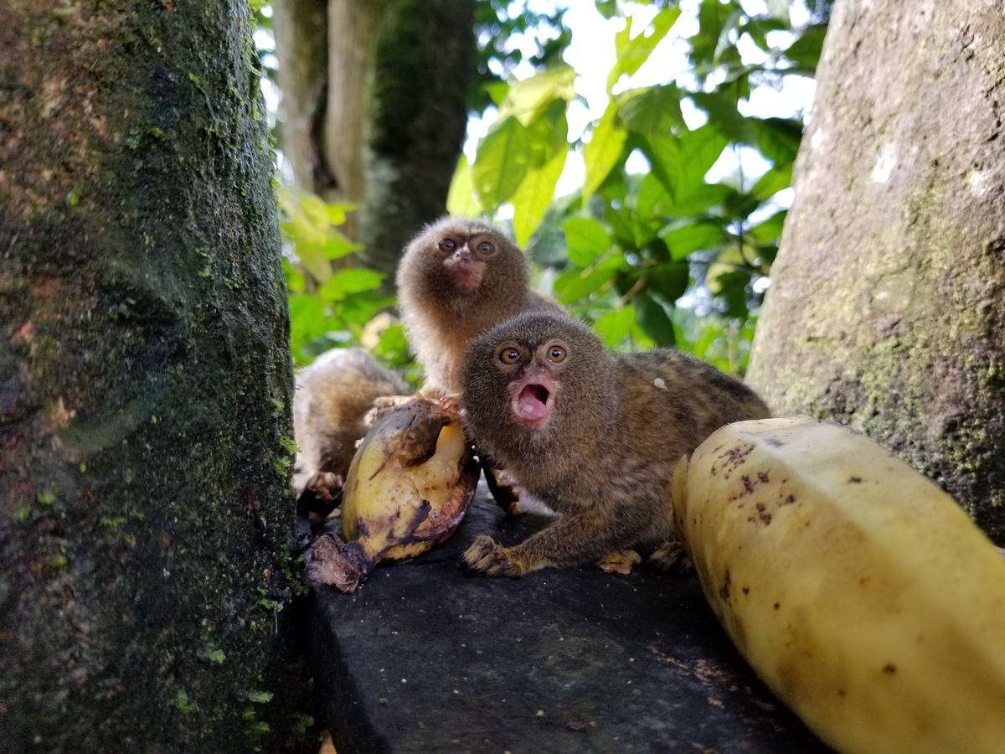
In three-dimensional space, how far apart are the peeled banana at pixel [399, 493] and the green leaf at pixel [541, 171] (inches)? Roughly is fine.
approx. 10 in
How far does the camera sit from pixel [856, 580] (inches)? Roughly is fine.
approx. 11 in
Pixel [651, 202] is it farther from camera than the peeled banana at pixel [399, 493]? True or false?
true
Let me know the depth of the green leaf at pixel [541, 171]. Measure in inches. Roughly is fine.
approx. 22 in
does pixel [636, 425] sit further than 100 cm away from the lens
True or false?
false
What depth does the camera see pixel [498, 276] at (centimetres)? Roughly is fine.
approx. 56 cm
